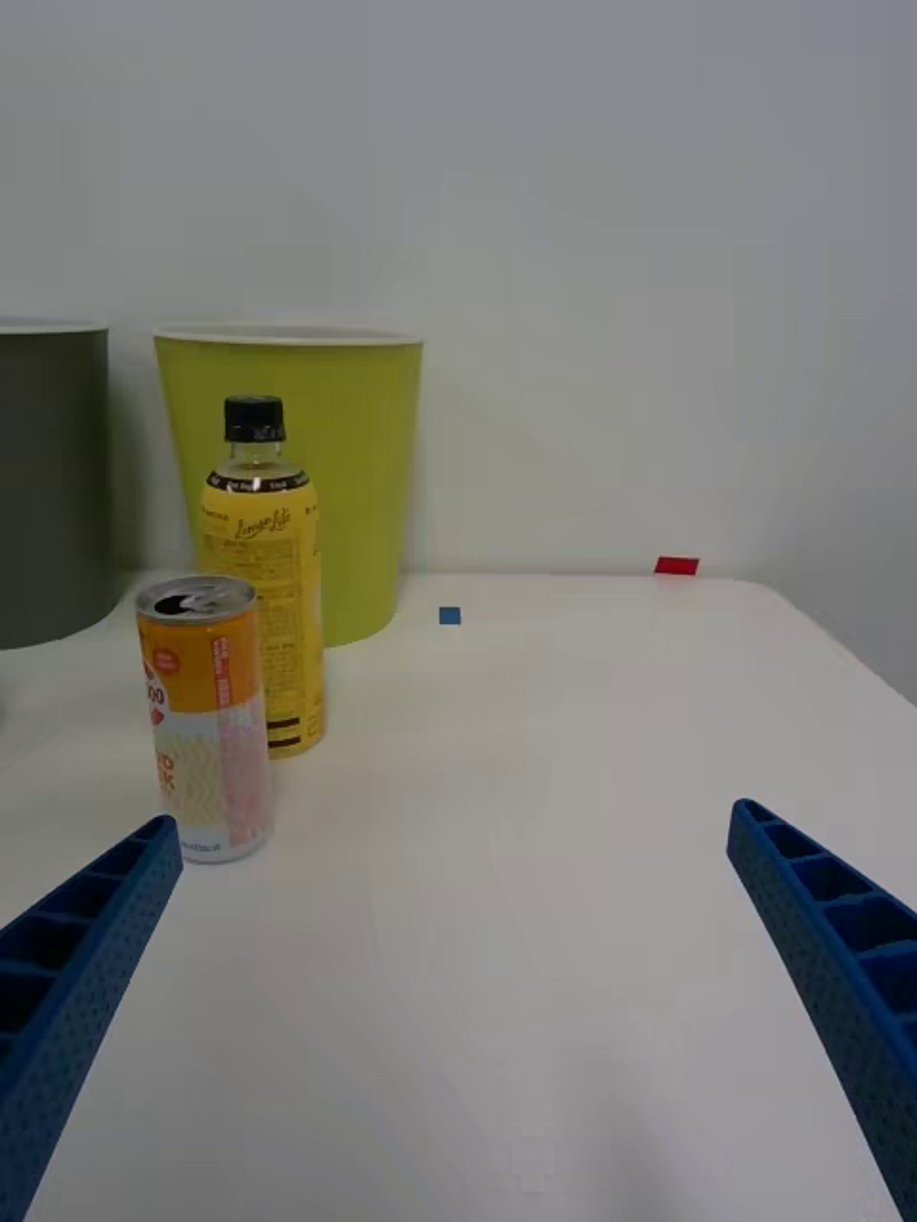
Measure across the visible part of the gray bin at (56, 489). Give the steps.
Physical span: about 22.9 cm
Edges: (58, 323), (58, 636)
Apparent span = 636 - 323 = 313 px
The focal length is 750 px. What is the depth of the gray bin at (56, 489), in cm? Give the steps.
Depth = focal length * physical span / apparent span = 750 * 22.9 / 313 = 54.9 cm
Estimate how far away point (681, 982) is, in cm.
31.6
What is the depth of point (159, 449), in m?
0.673
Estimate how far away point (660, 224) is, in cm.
62.6
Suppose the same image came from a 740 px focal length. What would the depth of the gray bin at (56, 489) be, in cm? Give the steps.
Depth = focal length * physical span / apparent span = 740 * 22.9 / 313 = 54.1 cm
